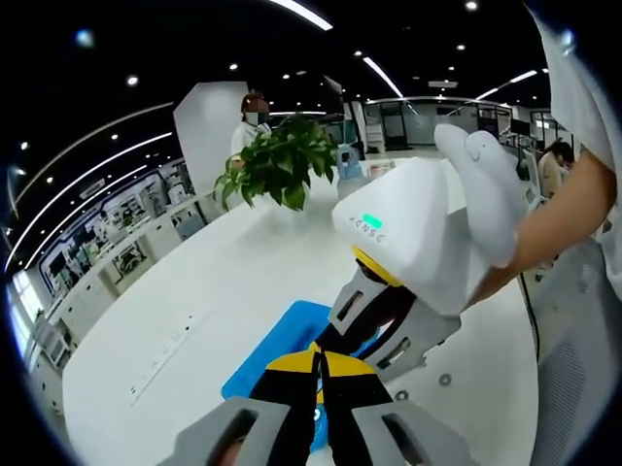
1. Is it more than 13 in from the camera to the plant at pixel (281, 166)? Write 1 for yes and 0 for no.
1
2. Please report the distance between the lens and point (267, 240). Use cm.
57.9 cm.
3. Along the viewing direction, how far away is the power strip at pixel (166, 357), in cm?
27.1 cm.
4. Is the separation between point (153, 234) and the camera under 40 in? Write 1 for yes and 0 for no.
0
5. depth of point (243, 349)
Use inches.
11.0 in.
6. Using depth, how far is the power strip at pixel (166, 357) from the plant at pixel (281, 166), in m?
0.485 m.
